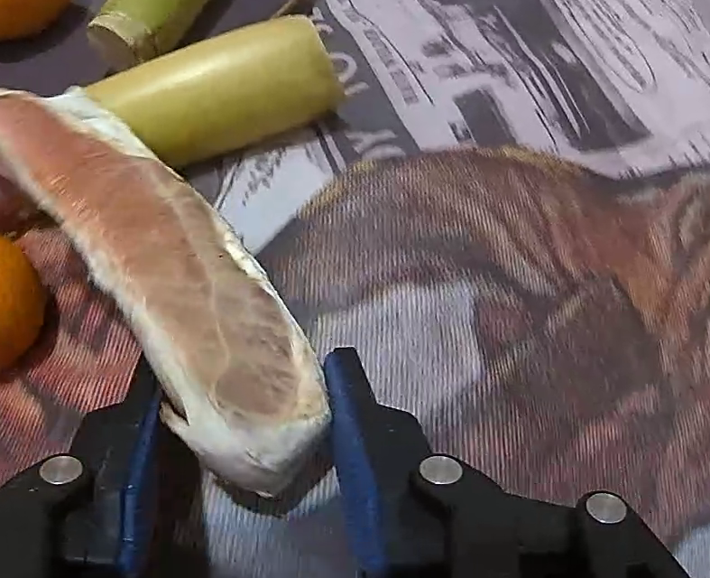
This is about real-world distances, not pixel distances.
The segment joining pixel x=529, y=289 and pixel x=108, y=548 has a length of 0.12 m.
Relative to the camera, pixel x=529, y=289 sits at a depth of 0.15 m.
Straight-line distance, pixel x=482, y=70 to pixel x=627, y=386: 0.12 m.
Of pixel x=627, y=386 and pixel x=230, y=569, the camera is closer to pixel x=230, y=569.
